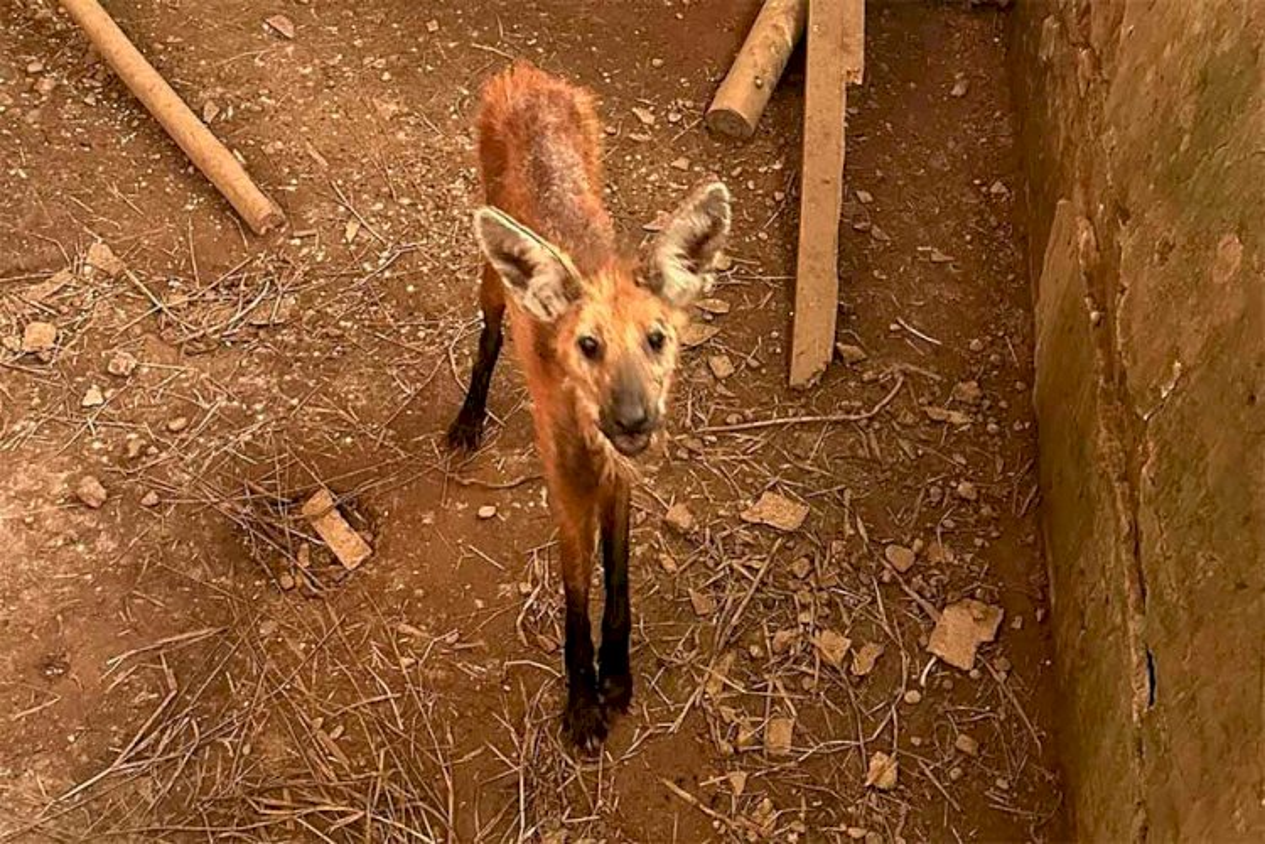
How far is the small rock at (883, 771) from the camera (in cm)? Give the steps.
Opposite edges: (881, 752), (881, 790)
Real size ≈ 12.0 cm
Size in the image = 790 - 752 = 38 px
Focal length ≈ 1270 px
Distance from the camera = focal length × real size / size in the image = 1270 × 12.0 / 38 = 401.1 cm
